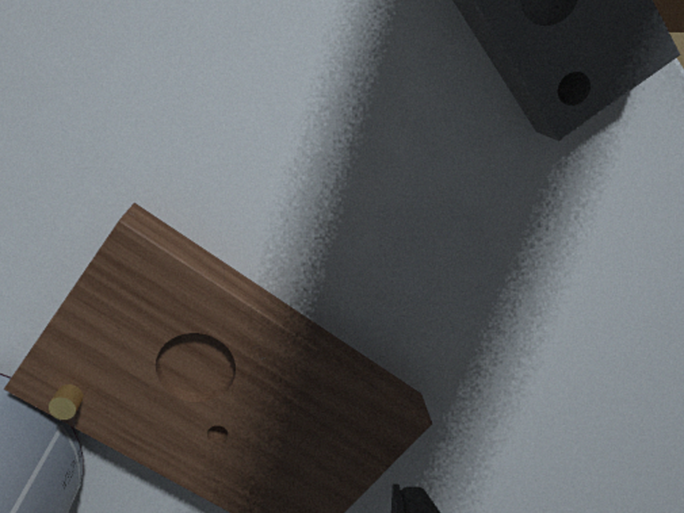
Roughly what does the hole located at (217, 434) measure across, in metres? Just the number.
0.007
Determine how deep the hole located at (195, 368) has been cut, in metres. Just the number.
0.005
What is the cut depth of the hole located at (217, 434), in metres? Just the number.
0.006
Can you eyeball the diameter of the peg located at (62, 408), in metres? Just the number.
0.008
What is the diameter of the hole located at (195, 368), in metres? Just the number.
0.025
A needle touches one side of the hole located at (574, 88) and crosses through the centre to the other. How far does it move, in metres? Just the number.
0.009
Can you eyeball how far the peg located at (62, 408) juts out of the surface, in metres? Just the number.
0.007
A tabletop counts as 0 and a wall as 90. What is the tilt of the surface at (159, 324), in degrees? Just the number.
0
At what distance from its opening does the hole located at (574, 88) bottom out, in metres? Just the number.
0.015
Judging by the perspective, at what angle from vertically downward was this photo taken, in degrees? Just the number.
22
